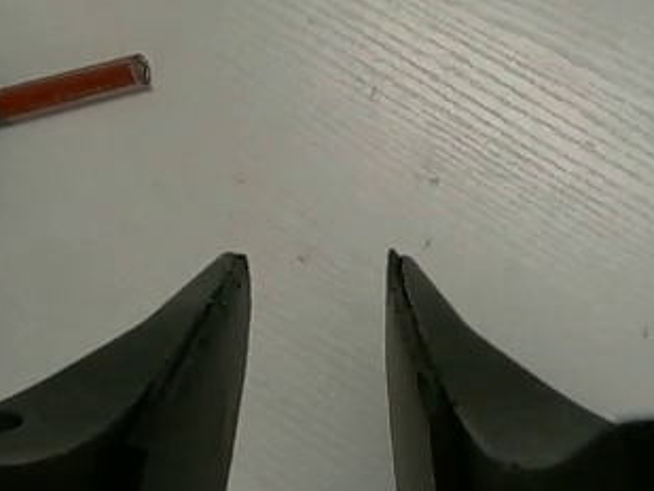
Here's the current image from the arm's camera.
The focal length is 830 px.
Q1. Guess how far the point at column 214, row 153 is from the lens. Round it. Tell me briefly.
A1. 13 inches.

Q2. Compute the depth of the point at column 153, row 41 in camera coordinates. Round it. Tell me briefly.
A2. About 13 inches from the camera.

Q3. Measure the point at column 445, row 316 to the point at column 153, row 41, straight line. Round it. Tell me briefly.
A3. Looks like 10 inches.

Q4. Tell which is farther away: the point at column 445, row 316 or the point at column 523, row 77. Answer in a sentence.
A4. The point at column 523, row 77 is the more distant one.

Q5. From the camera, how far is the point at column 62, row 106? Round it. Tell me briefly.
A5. About 13 inches.

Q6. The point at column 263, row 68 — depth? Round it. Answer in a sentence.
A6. I'd say 13 inches.

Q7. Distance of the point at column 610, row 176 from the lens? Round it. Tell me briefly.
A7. Roughly 11 inches.

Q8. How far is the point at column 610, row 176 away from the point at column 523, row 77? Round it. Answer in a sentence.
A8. That's roughly 2 inches.

